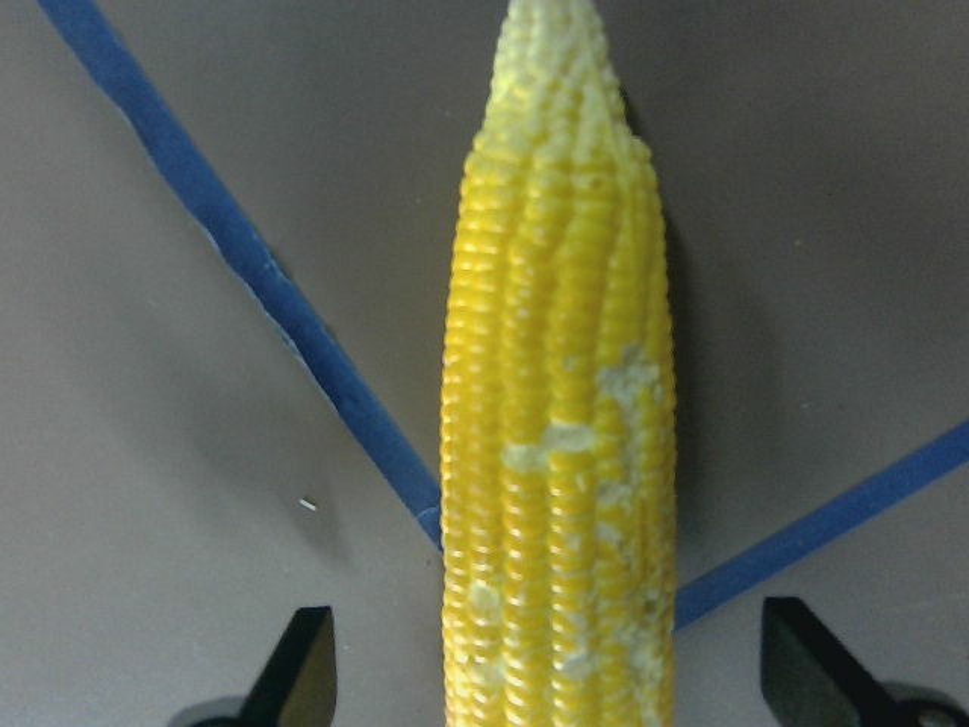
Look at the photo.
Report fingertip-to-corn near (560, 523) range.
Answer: Roughly 1.7 inches.
